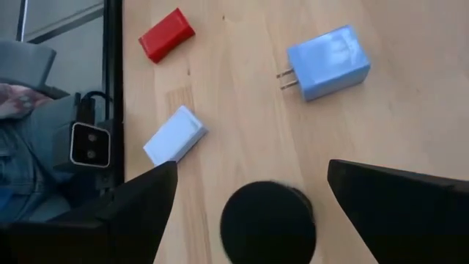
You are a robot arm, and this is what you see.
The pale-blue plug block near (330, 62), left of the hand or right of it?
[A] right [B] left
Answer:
A
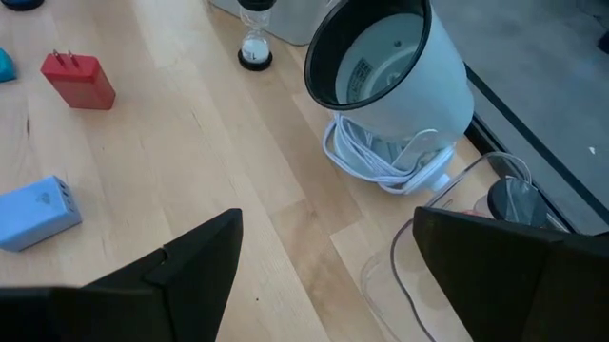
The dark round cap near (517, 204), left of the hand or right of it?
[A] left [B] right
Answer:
B
